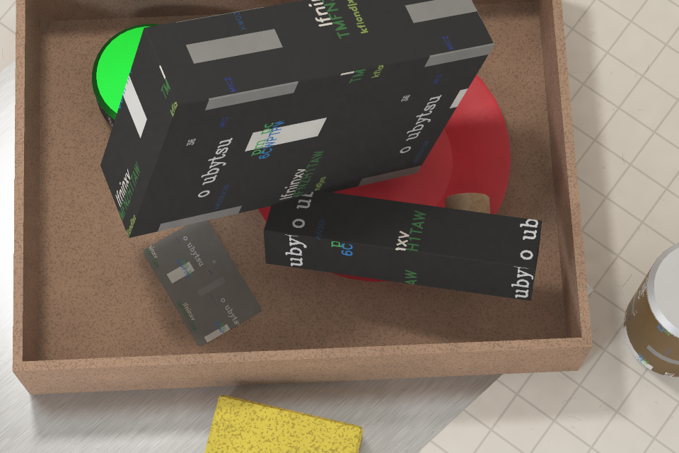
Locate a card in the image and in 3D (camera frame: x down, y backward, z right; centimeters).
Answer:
(202, 281), at (4.1, -132.4, -10.1)

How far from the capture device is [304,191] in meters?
1.267

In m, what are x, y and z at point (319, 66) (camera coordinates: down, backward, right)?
(-0.101, -1.130, -0.013)

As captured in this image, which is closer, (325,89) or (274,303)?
(325,89)

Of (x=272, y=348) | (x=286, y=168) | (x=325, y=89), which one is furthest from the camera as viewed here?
(x=272, y=348)

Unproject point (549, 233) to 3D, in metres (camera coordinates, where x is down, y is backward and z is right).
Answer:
(0.006, -1.337, 0.157)

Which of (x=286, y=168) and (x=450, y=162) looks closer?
(x=286, y=168)

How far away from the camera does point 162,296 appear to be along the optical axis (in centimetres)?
132.1

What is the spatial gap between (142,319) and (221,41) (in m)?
0.279

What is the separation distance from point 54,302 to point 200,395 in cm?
12.9

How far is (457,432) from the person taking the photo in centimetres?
129.5

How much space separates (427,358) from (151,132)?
0.262 metres

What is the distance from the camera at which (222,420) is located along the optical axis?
1269 millimetres

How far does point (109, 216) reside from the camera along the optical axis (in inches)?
52.72

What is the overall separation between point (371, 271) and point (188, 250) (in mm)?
153

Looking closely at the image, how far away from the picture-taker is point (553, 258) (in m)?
1.331

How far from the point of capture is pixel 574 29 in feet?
4.563

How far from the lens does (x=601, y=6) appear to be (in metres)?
1.397
